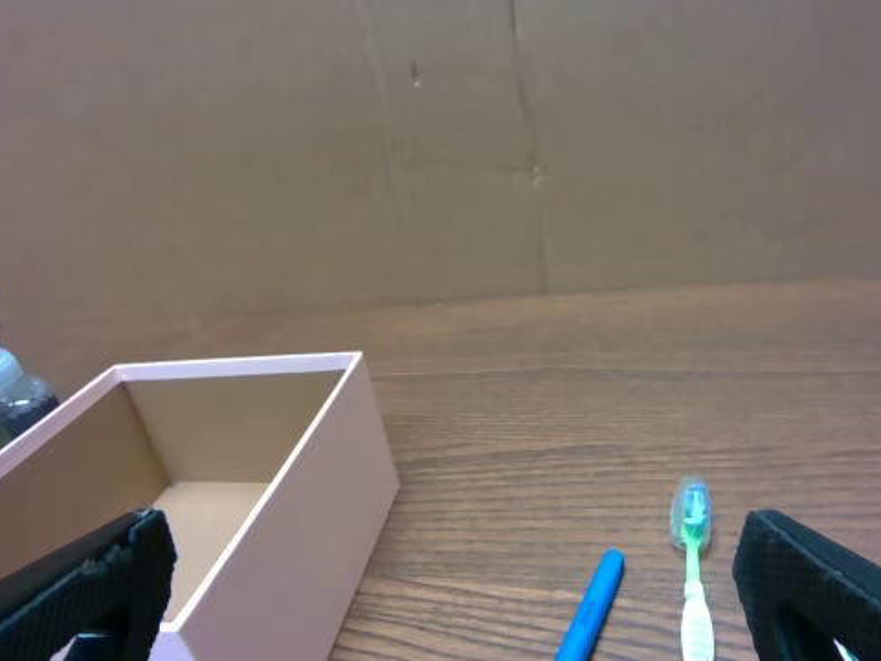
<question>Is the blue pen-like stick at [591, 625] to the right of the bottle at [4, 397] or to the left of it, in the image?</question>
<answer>right</answer>
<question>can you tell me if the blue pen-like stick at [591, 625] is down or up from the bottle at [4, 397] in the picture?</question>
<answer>down</answer>
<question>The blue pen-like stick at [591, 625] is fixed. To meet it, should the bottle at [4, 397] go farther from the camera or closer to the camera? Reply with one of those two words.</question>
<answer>closer</answer>
